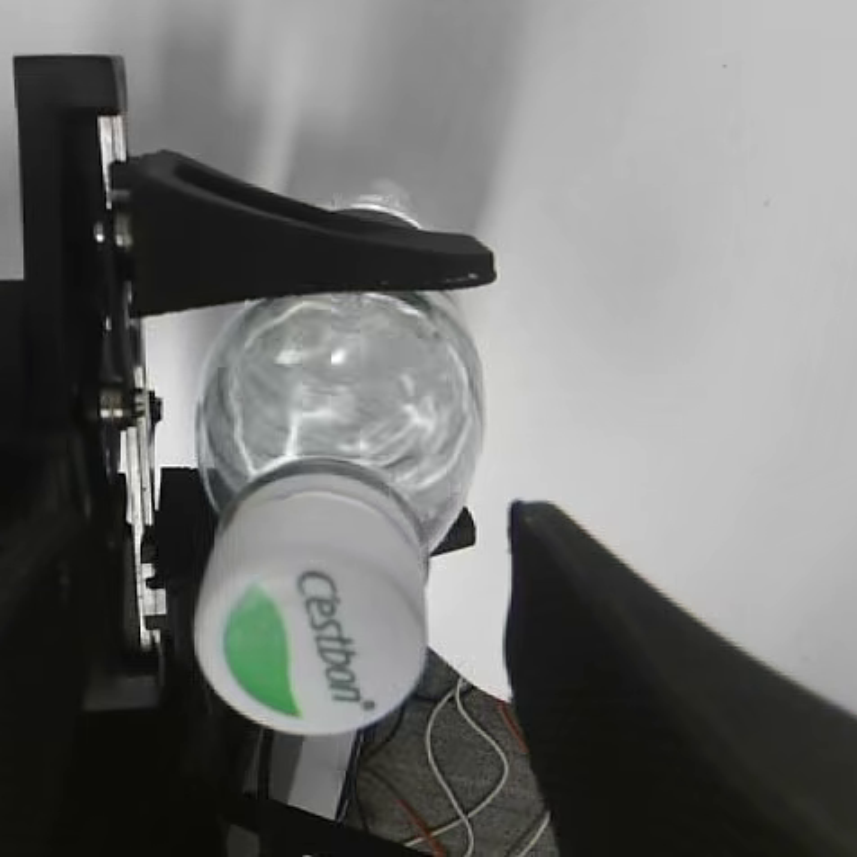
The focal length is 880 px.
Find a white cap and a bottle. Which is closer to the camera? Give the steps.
White cap: pixel (312, 600), depth ≈ 11.0 cm
Bottle: pixel (341, 402), depth ≈ 15.7 cm
Comparison: 11.0 < 15.7
Answer: white cap
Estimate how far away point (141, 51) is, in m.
0.260
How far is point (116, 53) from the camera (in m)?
0.261
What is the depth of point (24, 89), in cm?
15.3
